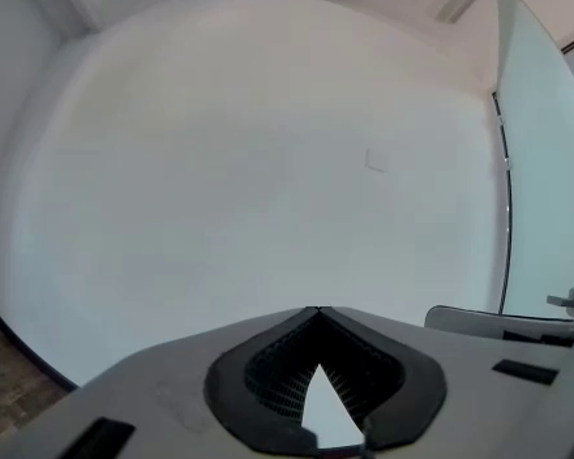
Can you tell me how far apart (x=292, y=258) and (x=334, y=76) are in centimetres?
81.6

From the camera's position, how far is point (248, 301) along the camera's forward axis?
0.670m

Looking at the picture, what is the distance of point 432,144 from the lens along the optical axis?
75.3 centimetres

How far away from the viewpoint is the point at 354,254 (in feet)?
2.308

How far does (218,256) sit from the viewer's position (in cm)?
66.6

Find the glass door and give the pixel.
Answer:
(551,179)

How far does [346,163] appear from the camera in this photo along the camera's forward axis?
0.712 metres

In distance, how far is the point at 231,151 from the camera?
679 millimetres

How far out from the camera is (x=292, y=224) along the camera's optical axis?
0.689 metres

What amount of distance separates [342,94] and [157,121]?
781 mm

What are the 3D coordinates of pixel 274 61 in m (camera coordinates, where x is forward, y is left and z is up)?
(0.702, 0.077, 0.736)

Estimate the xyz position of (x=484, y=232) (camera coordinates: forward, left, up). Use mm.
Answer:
(762, -1058, -42)

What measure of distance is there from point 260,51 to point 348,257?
3.220ft

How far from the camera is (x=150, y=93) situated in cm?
66.0

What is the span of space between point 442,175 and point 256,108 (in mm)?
905
